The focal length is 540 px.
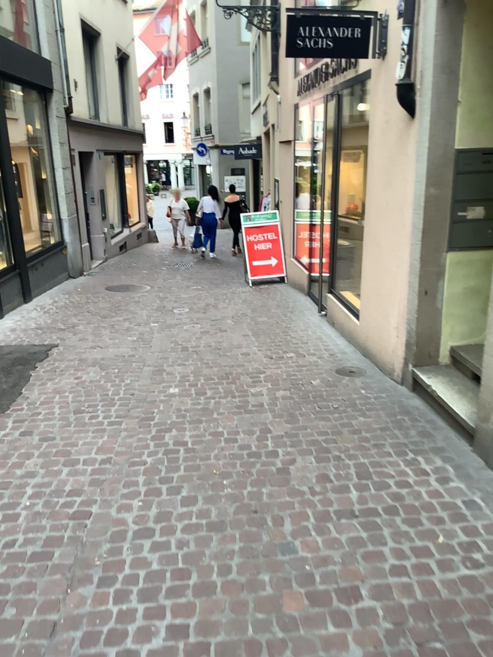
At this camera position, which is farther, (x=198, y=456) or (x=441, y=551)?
(x=198, y=456)

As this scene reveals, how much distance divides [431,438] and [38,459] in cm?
236

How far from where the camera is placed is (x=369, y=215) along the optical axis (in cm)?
459

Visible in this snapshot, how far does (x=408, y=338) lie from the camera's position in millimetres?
3975

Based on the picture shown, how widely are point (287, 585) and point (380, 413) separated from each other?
179cm

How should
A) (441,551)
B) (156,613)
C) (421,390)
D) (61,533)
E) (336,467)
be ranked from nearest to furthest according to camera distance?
(156,613) → (441,551) → (61,533) → (336,467) → (421,390)

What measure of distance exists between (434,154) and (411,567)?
2.56 metres

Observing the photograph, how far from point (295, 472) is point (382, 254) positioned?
2212mm

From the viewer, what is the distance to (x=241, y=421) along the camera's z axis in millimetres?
3709

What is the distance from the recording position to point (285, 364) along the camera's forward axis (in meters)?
4.82

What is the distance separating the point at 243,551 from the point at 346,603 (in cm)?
50

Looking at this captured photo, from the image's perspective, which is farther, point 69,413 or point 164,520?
point 69,413

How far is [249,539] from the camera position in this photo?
243 centimetres

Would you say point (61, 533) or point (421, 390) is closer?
point (61, 533)

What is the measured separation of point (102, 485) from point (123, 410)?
41.2 inches

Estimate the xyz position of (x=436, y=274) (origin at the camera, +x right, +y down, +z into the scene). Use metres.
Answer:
(1.34, -0.33, 3.82)

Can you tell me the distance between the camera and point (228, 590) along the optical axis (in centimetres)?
213

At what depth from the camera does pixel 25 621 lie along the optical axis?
2.02 metres

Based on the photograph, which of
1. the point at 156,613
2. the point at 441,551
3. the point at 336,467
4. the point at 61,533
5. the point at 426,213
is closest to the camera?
the point at 156,613

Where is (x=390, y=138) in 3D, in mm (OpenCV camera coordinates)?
(1125, -1419, 4227)

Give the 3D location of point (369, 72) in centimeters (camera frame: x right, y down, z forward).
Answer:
(98, -196, 428)

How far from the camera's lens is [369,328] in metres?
4.81

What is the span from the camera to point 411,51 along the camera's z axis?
3.61 meters
